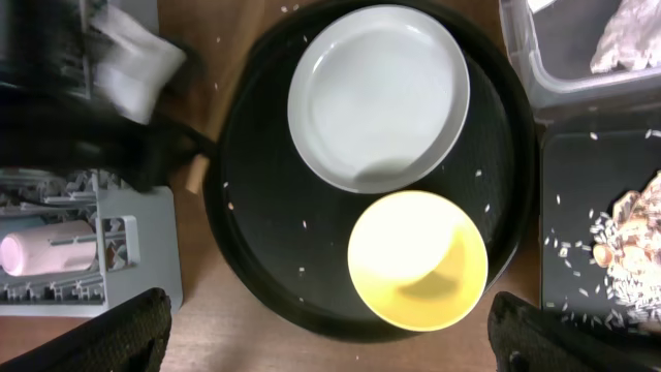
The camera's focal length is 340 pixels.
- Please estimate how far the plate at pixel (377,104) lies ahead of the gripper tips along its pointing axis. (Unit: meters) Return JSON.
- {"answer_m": 0.285}
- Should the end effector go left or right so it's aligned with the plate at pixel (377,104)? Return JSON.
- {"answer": "right"}
